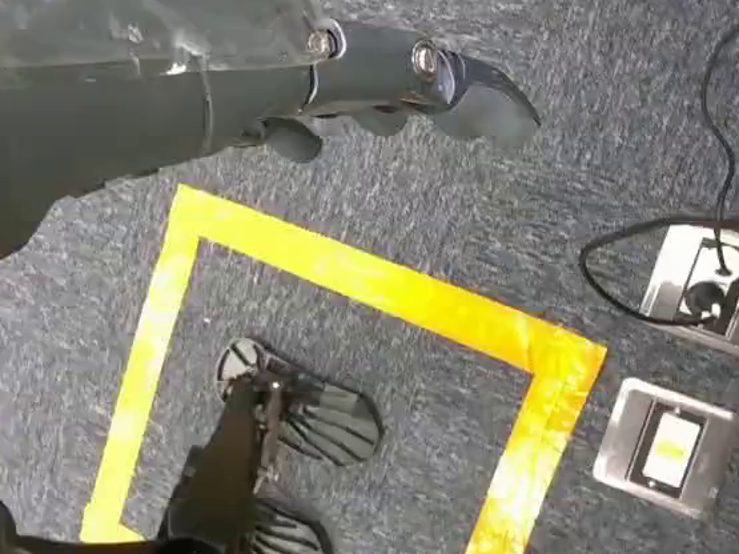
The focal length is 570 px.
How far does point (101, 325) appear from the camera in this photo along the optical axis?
89.0 cm

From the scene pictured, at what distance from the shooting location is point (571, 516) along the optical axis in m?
0.625

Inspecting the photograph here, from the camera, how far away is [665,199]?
574mm

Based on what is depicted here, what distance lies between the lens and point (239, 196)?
2.567 ft

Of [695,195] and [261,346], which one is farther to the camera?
[261,346]

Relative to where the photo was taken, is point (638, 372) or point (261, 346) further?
point (261, 346)

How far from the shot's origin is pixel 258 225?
770 millimetres

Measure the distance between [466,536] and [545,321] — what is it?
0.274 meters

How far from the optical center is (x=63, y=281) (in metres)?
0.919

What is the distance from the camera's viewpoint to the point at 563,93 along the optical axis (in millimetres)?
610

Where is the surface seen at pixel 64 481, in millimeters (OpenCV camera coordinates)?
(-489, 328, 935)

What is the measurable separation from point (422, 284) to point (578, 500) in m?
0.296

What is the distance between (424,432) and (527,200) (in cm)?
30.0

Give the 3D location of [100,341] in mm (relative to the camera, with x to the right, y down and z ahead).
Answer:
(-412, 99, 892)

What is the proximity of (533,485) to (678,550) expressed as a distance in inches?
6.20

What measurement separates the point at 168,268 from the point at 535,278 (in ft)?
1.697

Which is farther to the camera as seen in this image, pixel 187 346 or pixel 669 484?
pixel 187 346

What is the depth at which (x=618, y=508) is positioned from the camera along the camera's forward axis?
605 mm

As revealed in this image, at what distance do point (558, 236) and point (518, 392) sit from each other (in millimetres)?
181

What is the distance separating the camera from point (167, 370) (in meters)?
0.842

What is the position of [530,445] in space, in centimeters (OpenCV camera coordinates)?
(18.2, 19.0, 64.0)
